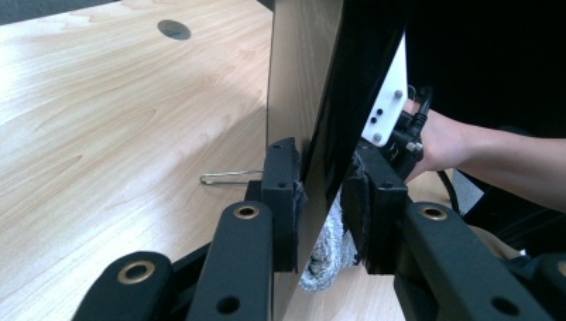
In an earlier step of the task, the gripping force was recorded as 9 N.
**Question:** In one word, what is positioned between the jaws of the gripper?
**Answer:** Panel

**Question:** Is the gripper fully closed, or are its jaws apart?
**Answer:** The gripper is partly open, with its jaws apart.

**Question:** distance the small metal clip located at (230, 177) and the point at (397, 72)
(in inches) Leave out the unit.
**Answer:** 8.4

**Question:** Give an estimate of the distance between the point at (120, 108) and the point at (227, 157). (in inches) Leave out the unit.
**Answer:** 5.1

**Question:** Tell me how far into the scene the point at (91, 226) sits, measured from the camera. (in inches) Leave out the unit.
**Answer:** 10.3

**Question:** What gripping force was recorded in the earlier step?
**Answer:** The recorded gripping force was 9 N.

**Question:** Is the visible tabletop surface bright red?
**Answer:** No, it is not.

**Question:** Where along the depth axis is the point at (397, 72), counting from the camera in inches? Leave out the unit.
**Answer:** 8.2

